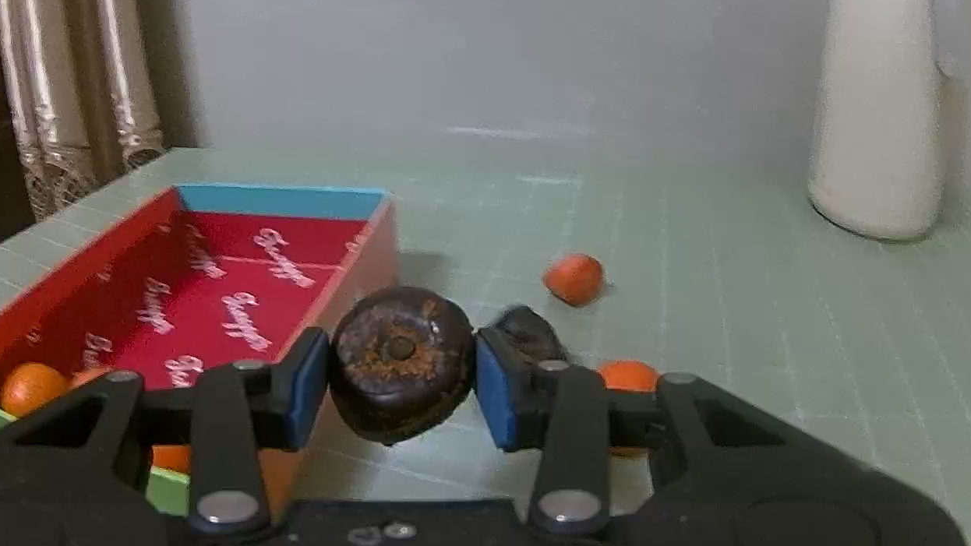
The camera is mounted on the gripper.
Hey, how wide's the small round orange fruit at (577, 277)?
approximately 3.1 cm

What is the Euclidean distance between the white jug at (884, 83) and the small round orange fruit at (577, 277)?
approximately 27.9 cm

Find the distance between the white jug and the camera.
approximately 30.2 cm

